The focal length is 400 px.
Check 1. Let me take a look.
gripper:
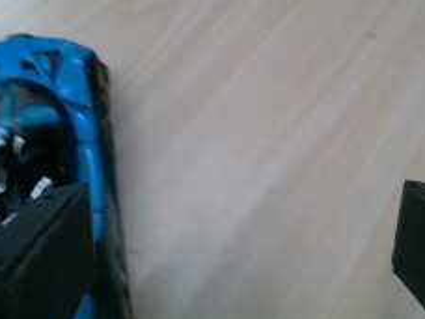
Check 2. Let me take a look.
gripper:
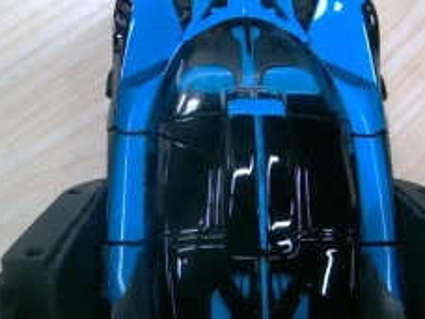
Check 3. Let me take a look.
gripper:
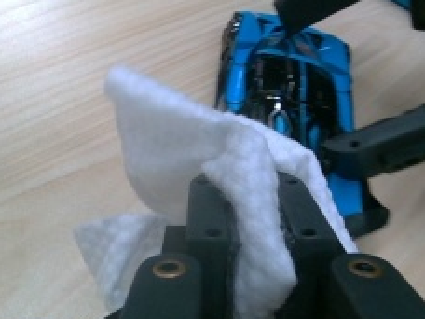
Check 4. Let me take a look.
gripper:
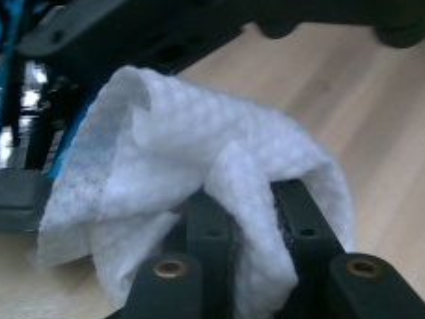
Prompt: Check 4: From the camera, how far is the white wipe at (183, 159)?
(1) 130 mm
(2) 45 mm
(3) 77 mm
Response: (3) 77 mm

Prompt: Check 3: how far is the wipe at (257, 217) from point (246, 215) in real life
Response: 2 mm

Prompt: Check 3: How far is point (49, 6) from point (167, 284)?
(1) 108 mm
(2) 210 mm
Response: (2) 210 mm

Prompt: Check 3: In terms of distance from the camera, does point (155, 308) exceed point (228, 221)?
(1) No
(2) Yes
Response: (1) No

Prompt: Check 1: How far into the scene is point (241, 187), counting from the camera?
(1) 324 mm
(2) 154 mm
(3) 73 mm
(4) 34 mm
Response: (2) 154 mm

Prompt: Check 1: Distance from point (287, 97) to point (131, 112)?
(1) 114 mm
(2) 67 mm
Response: (2) 67 mm

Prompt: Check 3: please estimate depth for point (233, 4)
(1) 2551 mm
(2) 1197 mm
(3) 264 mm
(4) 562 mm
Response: (3) 264 mm

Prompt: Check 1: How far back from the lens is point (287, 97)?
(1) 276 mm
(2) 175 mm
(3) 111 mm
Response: (2) 175 mm

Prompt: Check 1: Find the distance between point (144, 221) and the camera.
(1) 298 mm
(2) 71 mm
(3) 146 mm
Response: (3) 146 mm

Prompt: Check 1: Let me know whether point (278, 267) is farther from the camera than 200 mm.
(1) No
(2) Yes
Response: (1) No

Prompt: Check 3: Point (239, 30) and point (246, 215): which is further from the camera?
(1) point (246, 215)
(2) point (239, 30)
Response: (2) point (239, 30)

